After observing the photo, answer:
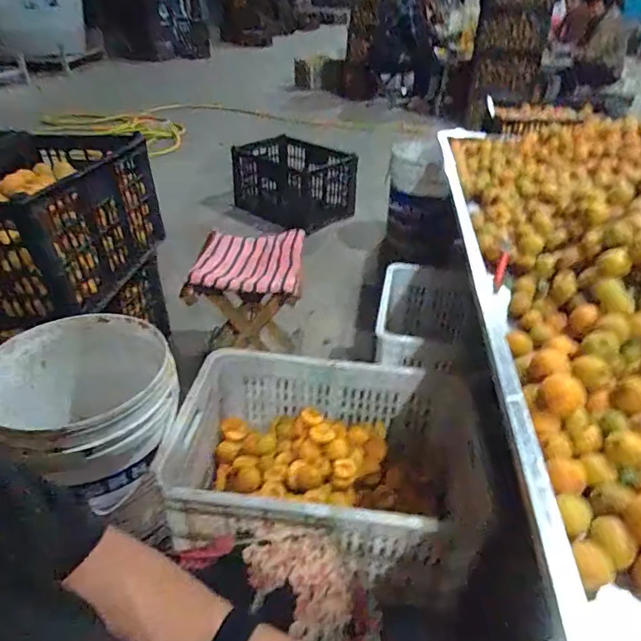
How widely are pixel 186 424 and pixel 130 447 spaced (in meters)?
0.129

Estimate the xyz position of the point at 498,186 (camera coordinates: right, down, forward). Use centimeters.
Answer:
(51.2, -38.6, 140.6)

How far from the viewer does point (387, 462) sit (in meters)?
1.031

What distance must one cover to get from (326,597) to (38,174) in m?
1.320

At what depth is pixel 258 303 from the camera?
1324 mm

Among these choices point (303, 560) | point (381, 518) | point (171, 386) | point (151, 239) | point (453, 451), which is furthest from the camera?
point (151, 239)

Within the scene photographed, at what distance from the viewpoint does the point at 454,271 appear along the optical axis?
134.6cm

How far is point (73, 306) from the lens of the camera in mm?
1056

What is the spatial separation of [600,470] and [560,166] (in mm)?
1110

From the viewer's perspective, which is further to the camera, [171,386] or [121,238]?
[121,238]

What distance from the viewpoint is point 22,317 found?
107.0cm

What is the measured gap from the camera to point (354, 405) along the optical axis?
1.049 metres

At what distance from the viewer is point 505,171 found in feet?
4.756

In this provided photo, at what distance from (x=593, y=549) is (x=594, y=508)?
4.9 centimetres

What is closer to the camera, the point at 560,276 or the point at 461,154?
the point at 560,276

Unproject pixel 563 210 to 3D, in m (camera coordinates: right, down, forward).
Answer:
(0.549, -0.248, 1.103)

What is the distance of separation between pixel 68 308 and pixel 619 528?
3.440 feet

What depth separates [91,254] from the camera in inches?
43.42

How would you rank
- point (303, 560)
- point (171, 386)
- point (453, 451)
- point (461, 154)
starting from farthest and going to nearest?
point (461, 154) > point (453, 451) > point (171, 386) > point (303, 560)

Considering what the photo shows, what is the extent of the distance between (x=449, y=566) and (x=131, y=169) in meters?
1.174

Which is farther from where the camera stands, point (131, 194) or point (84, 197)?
point (131, 194)

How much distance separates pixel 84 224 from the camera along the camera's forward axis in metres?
1.072

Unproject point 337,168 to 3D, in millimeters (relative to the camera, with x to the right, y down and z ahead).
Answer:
(73, -666, 2131)
